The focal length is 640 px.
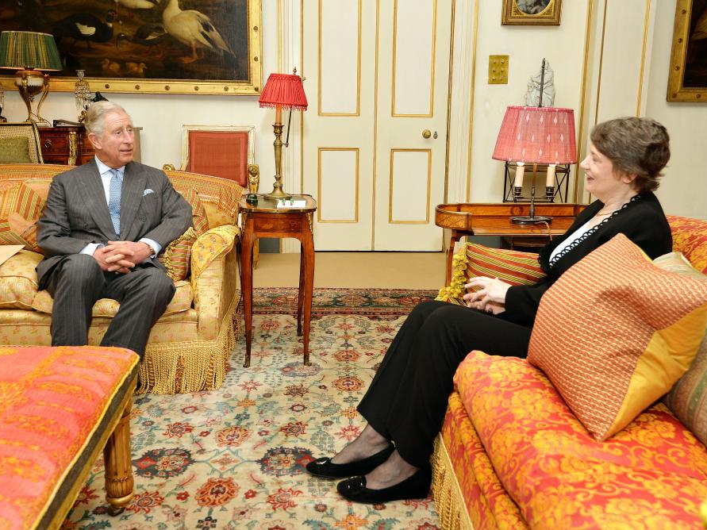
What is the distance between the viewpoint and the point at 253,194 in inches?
126

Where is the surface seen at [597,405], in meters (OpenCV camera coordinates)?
(0.51, 0.30, 1.35)

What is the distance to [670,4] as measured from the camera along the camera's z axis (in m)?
5.00

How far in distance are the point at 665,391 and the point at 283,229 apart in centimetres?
195

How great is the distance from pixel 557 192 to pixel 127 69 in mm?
3550

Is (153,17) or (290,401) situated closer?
(290,401)

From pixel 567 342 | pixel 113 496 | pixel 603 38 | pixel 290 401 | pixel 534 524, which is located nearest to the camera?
pixel 534 524

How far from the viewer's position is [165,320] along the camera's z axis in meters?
2.68

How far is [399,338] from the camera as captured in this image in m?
2.05

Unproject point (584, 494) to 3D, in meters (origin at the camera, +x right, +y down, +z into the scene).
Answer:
(0.41, 0.41, 1.14)

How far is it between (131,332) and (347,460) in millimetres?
1035

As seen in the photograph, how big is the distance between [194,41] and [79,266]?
9.83 feet

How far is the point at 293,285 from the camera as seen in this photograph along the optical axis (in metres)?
4.38

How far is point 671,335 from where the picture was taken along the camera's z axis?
1.32 meters

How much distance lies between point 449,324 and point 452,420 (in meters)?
0.29

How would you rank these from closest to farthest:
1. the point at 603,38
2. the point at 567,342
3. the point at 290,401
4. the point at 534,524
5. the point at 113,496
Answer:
the point at 534,524, the point at 567,342, the point at 113,496, the point at 290,401, the point at 603,38

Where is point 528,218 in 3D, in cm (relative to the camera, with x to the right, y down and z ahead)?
(91, -24, 331)

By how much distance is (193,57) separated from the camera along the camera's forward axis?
16.4ft

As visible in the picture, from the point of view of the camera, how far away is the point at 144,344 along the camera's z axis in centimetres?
255

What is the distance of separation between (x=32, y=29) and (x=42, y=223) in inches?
114

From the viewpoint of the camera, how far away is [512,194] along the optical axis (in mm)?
5177

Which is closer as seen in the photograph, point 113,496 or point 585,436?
point 585,436

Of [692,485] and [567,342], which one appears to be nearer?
[692,485]
